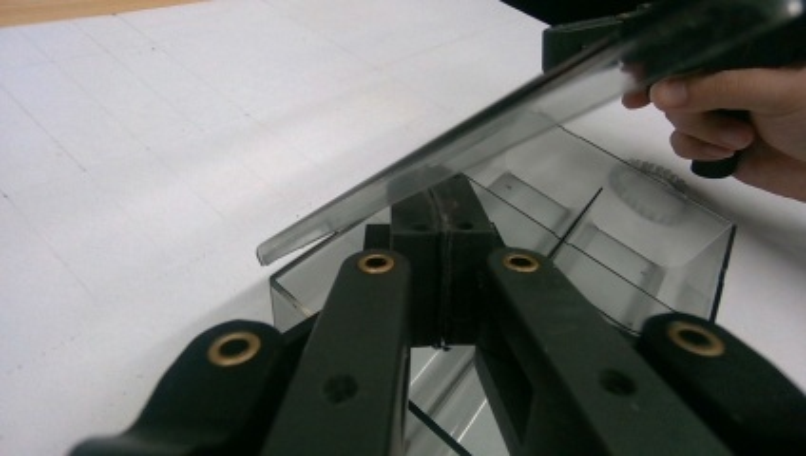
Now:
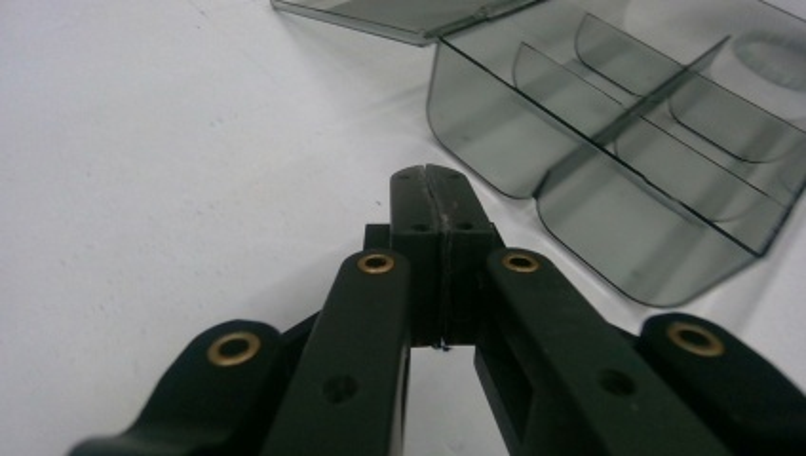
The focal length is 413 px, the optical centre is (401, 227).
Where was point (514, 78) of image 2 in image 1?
hidden
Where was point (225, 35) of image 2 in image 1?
[31, 228]
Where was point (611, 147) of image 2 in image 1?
hidden
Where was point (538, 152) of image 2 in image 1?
hidden
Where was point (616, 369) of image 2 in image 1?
on the gripper
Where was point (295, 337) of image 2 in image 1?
on the gripper
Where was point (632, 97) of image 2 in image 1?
hidden
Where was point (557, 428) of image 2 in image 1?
on the gripper
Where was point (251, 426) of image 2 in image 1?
on the gripper
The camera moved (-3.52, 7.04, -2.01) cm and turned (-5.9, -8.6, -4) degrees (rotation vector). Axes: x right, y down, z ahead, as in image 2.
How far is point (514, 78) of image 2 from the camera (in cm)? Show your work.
In image 1: hidden, so can't triangulate
Depth by eye ~ 21.6 cm
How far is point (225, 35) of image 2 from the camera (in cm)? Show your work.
In image 1: (31, 228)
Lens distortion: small
Without the rotation = (31, 228) rotated by (5.9, 8.6, 4) degrees = (130, 166)
Shift in y = 166 - 35 = 131 px
Pixels from centre = 166 - 227 = -61 px
Depth = (focal length * move down - pixels from centre * move ahead) / shift = (413 * 7.04 - (-61) * (-2.01)) / 131 = (2907.52 - 122.61) / 131 = 2784.91 / 131 = 21.3 cm
